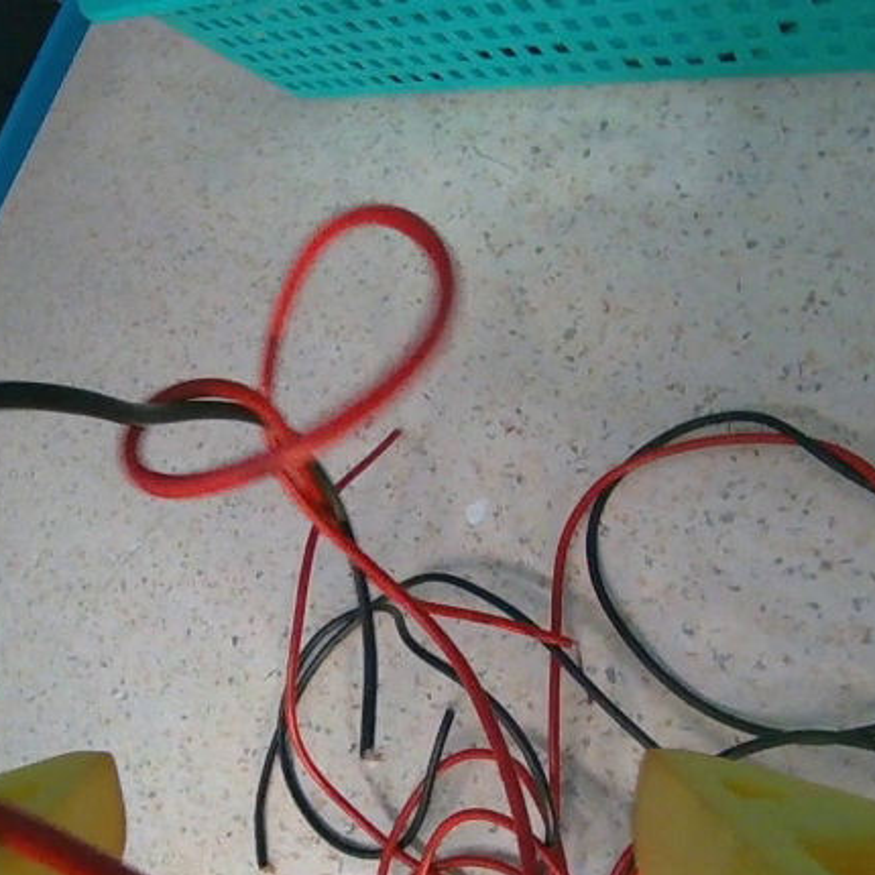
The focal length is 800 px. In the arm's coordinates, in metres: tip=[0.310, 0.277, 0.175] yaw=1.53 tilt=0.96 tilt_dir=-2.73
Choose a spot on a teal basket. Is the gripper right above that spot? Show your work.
Teal basket: at (310, 45)
Spot straight below the gripper: (692, 796)
Gap right in the picture ≈ -0.091 m
Gap up in the picture ≈ 0.288 m
Picture right, in the arm's axes = (cos(yaw), sin(yaw)) = (cos(1.53), sin(1.53)) = (0.041, 0.999)
Picture up, in the arm's axes = (-sin(yaw), cos(yaw)) = (-0.999, 0.041)
Move = gap right × picture right + gap up × picture up = -0.091 × (0.041, 0.999) + 0.288 × (-0.999, 0.041) = (-0.291, -0.079) m
Goal = tip + move = (0.310, 0.277) + (-0.291, -0.079) = (0.019, 0.198) m
Distance to move = √((-0.291)² + (-0.079)²) = 0.302 m
Lined up (within 0.02 m)? 0.302 ≥ 0.02, so no
